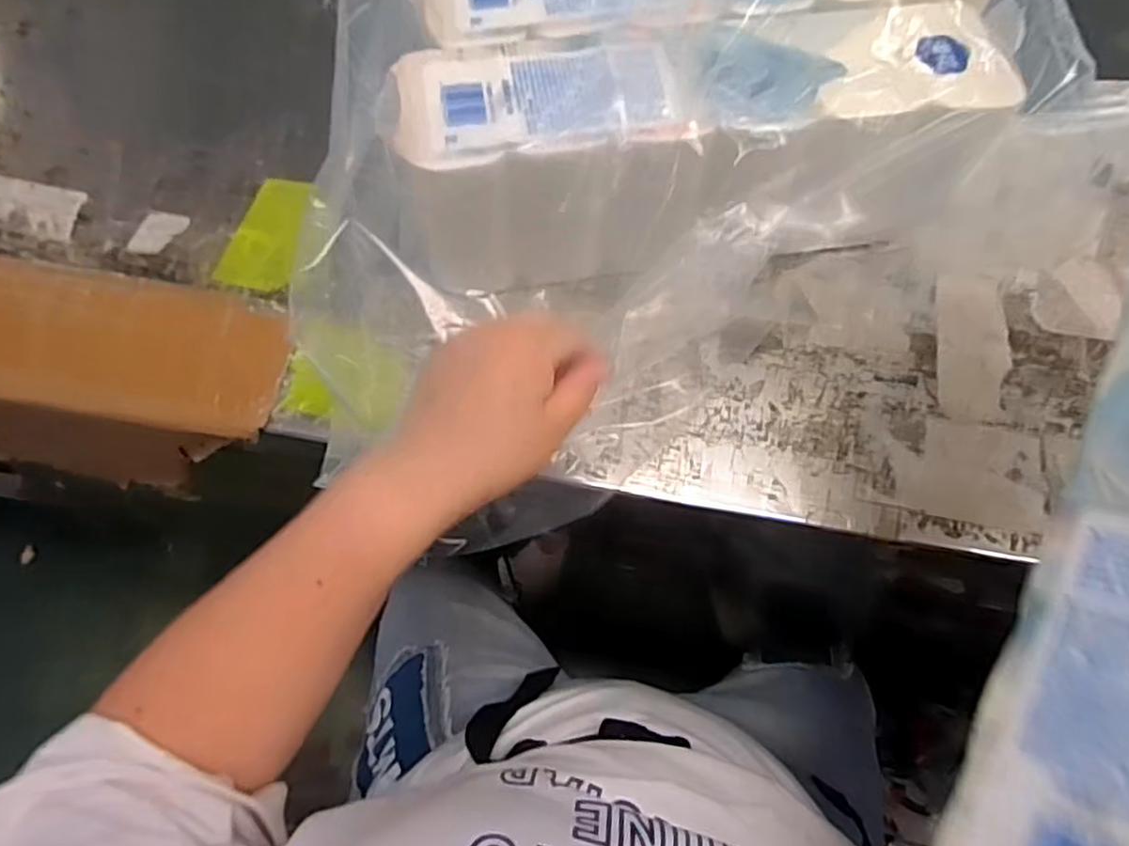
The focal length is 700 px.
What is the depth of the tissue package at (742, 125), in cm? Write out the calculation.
Endpoints: (393, 156), (1026, 94)
Physical span ~ 44.2 cm
Apparent span = sqrt((1026 - 393)**2 + (156 - 94)**2) = 636 px
Distance = focal length * physical span / apparent span = 700 * 44.2 / 636 = 48.6 cm
